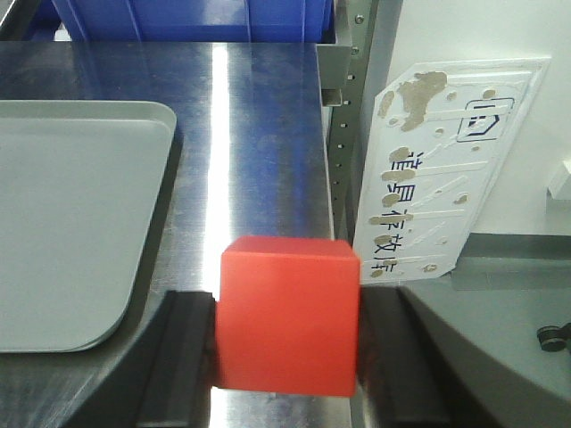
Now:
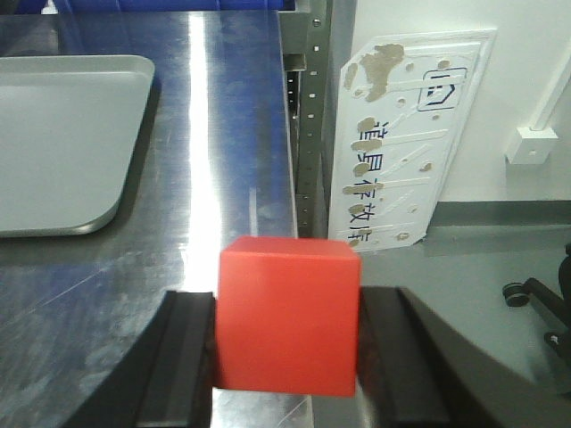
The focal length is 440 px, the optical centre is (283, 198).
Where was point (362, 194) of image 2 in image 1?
[390, 225]
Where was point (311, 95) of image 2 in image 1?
[342, 125]
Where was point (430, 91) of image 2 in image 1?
[472, 121]
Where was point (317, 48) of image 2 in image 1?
[351, 76]
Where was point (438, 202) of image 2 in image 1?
[470, 234]
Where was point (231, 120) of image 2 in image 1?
[263, 188]
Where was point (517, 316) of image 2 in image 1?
[552, 361]
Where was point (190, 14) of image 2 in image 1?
[218, 46]
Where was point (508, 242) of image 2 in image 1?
[543, 278]
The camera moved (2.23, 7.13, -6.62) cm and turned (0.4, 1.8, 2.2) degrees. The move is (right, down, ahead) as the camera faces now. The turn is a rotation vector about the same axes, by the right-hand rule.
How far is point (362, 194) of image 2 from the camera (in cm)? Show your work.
In image 1: (390, 225)
Lens distortion: small
Without the rotation = (390, 225) rotated by (-0.4, -1.8, -2.2) degrees = (377, 224)
Disparity in y = 224 - 194 = 30 px
Pixels from centre = 224 - 198 = 26 px
Depth = (focal length * move down - pixels from centre * move ahead) / disparity = (440 * 7.13 - 26 * (-6.62)) / 30 = (3137.2 - (-172.12)) / 30 = 3309.32 / 30 = 110.3 cm
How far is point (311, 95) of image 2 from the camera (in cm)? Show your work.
In image 1: (342, 125)
Lens distortion: small
Without the rotation = (342, 125) rotated by (-0.4, -1.8, -2.2) degrees = (325, 126)
Disparity in y = 126 - 95 = 31 px
Pixels from centre = 126 - 198 = -72 px
Depth = (focal length * move down - pixels from centre * move ahead) / disparity = (440 * 7.13 - (-72) * (-6.62)) / 31 = (3137.2 - 476.64) / 31 = 2660.56 / 31 = 85.8 cm
